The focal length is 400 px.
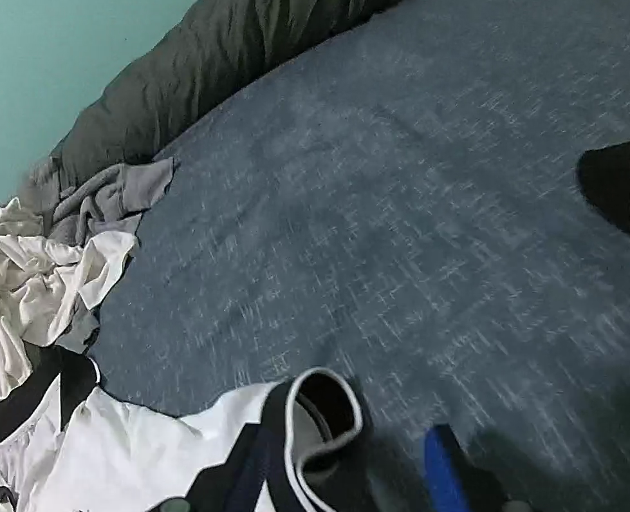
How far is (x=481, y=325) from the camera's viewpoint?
15.8 centimetres

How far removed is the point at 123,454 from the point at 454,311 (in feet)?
0.72

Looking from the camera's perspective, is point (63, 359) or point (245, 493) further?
point (63, 359)

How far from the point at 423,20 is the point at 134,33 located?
0.55 m

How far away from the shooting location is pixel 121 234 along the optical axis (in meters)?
0.48

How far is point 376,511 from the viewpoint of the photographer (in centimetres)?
12.9

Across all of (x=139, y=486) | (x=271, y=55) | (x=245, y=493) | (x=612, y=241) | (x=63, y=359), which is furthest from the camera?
(x=271, y=55)

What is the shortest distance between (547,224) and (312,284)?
135 mm

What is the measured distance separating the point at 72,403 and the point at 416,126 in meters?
0.37

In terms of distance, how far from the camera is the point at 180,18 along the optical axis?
65.7 cm

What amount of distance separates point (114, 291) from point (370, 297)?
330 mm

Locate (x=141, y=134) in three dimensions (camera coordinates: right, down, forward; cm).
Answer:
(-28.1, -20.9, 59.0)

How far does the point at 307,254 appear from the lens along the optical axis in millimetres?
255

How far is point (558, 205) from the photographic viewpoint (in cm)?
17.3

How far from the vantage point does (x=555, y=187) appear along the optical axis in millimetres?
180

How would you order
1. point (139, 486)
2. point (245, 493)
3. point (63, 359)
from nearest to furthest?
point (245, 493) → point (139, 486) → point (63, 359)

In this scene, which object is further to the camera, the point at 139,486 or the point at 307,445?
the point at 139,486

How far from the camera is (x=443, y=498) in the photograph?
8.1cm

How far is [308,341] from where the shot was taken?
206 mm

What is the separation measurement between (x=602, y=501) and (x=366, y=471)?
0.309 ft

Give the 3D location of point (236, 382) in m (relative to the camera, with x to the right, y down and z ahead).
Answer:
(-0.045, 0.070, 0.214)

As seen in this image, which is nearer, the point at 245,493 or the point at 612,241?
the point at 245,493

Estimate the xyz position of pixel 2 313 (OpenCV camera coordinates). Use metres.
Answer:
(-0.411, 0.050, 0.400)
